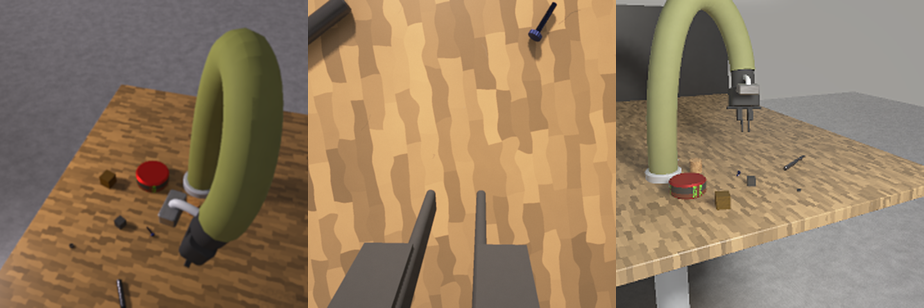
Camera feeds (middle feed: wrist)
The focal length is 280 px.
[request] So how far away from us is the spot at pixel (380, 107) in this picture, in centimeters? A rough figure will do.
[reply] About 20 centimeters.
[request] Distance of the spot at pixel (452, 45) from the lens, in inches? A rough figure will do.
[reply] Maybe 8 inches.
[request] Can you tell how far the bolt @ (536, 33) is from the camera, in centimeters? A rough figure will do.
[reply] I'd estimate 18 centimeters.
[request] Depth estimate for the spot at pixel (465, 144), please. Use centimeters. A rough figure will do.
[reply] It's about 20 centimeters away.
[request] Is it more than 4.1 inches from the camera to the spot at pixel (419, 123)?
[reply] Yep.
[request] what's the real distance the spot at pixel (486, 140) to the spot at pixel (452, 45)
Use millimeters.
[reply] Around 69 millimeters, point to point.
